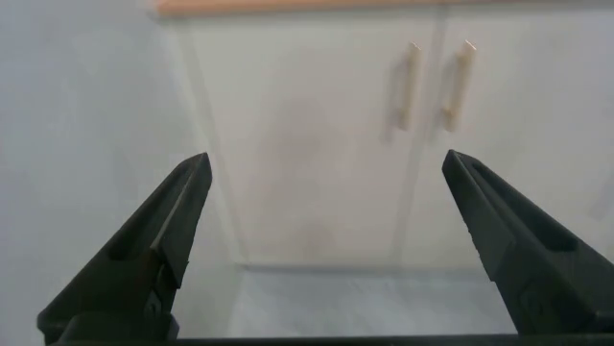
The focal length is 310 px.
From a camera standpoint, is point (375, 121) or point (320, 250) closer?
point (375, 121)

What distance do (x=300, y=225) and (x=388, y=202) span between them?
0.699ft

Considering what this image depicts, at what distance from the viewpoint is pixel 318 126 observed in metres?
0.592

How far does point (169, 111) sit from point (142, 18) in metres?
0.144

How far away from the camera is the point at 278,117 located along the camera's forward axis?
586 millimetres

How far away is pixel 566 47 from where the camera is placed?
1.598 ft

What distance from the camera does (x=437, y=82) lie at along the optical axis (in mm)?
527

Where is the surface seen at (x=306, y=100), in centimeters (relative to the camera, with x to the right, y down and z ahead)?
(0.6, -13.5, 56.1)

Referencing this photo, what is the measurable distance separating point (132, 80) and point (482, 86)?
0.555m

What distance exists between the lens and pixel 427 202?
697 millimetres

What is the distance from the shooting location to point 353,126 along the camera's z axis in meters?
0.588

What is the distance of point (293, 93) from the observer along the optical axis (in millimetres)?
554

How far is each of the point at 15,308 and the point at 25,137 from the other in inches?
6.90

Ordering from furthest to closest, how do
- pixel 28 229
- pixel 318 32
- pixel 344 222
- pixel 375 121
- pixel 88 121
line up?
pixel 344 222 → pixel 375 121 → pixel 318 32 → pixel 88 121 → pixel 28 229

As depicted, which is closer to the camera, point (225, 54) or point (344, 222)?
point (225, 54)

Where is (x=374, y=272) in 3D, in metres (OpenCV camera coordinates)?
(0.226, 0.304, 0.990)

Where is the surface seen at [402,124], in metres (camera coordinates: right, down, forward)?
(0.183, -0.095, 0.577)

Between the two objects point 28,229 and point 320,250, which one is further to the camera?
point 320,250

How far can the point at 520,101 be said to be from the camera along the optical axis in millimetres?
543

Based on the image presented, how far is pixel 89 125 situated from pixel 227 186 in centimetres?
33.8

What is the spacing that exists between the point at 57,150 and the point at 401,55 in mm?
489

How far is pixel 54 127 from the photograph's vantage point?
0.346 meters

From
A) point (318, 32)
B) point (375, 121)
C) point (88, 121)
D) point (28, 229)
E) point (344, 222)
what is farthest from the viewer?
point (344, 222)
